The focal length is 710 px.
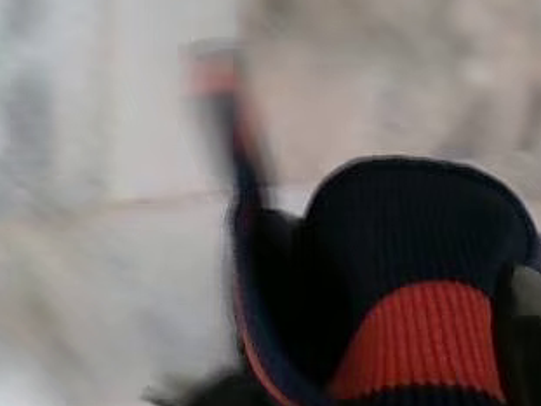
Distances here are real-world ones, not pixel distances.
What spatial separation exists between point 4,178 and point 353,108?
317mm

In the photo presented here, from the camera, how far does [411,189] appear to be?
8.9 centimetres

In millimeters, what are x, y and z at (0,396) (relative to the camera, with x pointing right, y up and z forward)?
(-234, -170, 633)

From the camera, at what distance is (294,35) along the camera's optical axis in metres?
0.667

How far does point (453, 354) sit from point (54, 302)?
617mm

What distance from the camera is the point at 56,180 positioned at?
25.47 inches

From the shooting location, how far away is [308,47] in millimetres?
667

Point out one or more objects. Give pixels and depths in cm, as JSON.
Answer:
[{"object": "dark red-banded garment", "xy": [423, 295], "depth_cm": 7.0}]

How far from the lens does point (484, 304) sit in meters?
0.071

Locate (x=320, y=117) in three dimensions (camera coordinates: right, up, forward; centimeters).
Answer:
(4.8, 7.8, 66.2)

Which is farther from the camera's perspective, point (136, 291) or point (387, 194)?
point (136, 291)

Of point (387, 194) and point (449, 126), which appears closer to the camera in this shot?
point (387, 194)

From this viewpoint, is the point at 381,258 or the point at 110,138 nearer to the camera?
the point at 381,258

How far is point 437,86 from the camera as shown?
0.670m

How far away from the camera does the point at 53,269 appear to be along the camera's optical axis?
64.2cm

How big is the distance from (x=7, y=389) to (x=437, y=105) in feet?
1.529

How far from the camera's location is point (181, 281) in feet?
2.113

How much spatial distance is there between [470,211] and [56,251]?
0.597 m
